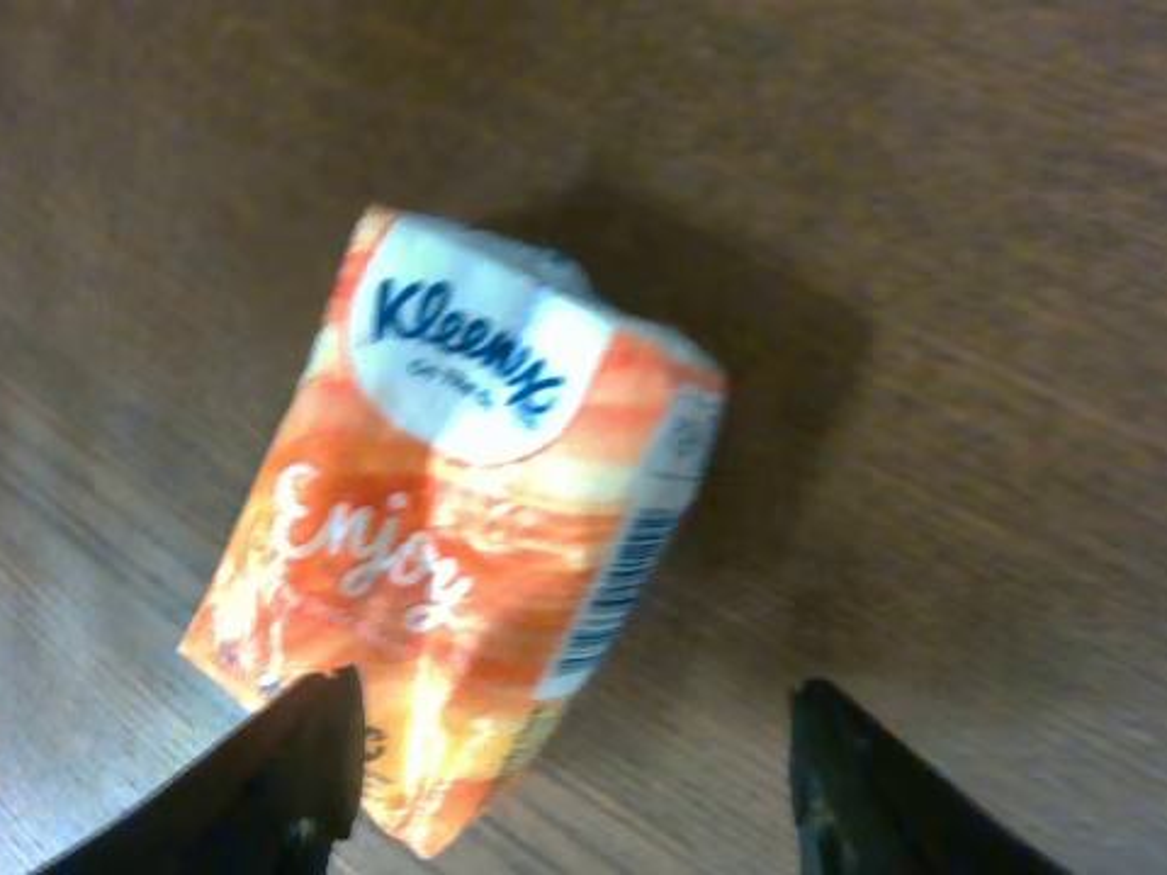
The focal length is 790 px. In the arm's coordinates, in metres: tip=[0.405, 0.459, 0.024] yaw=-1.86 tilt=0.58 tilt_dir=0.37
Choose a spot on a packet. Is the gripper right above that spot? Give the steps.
Packet: at (477, 482)
Spot straight below the gripper: (585, 696)
Error right in the image ≈ -0.012 m
Error up in the image ≈ 0.029 m
Image right, in the arm's axes = (cos(yaw), sin(yaw)) = (cos(-1.86), sin(-1.86)) = (-0.285, -0.958)
Image up, in the arm's axes = (-sin(yaw), cos(yaw)) = (0.958, -0.285)
Move = error right × image right + error up × image up = -0.012 × (-0.285, -0.958) + 0.029 × (0.958, -0.285) = (0.031, 0.003) m
Goal = tip + move = (0.405, 0.459) + (0.031, 0.003) = (0.436, 0.462) m
Distance to move = √(0.031² + 0.003²) = 0.031 m
Lined up (within 0.02 m)? 0.031 ≥ 0.02, so no
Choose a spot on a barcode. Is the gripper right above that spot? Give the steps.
Barcode: at (645, 538)
Spot straight below the gripper: (585, 696)
Error right in the image ≈ 0.009 m
Error up in the image ≈ 0.022 m
Image right, in the arm's axes = (cos(yaw), sin(yaw)) = (cos(-1.86), sin(-1.86)) = (-0.285, -0.958)
Image up, in the arm's axes = (-sin(yaw), cos(yaw)) = (0.958, -0.285)
Move = error right × image right + error up × image up = 0.009 × (-0.285, -0.958) + 0.022 × (0.958, -0.285) = (0.019, -0.015) m
Goal = tip + move = (0.405, 0.459) + (0.019, -0.015) = (0.424, 0.444) m
Distance to move = √(0.019² + (-0.015)²) = 0.024 m
Lined up (within 0.02 m)? 0.024 ≥ 0.02, so no
